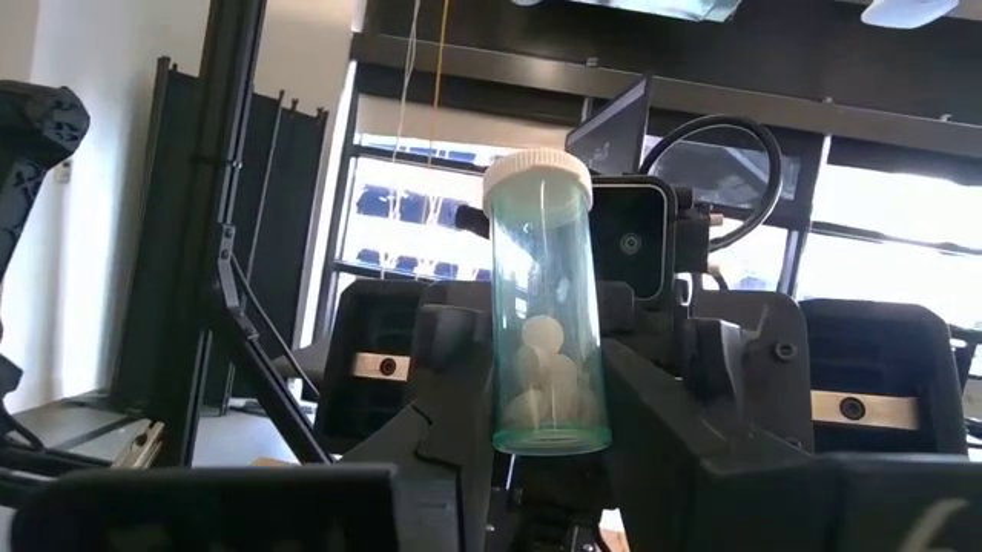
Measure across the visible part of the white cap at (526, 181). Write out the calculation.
Real size ≈ 2.3 cm
Endpoints: (484, 184), (589, 177)
Size in the image = √((589 - 484)² + (184 - 177)²) = 105 px
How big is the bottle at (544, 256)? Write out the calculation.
Real size ≈ 6.2 cm
Endpoints: (540, 149), (552, 454)
Size in the image = √((552 - 540)² + (454 - 149)²) = 305 px
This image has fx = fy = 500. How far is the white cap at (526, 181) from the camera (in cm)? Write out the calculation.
Distance from the camera = focal length × real size / size in the image = 500 × 2.3 / 105 = 11.0 cm
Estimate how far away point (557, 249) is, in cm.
10.2
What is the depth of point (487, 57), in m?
3.415
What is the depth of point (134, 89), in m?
2.428
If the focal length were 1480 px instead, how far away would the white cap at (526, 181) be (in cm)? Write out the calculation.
Distance from the camera = focal length × real size / size in the image = 1480 × 2.3 / 105 = 32.4 cm
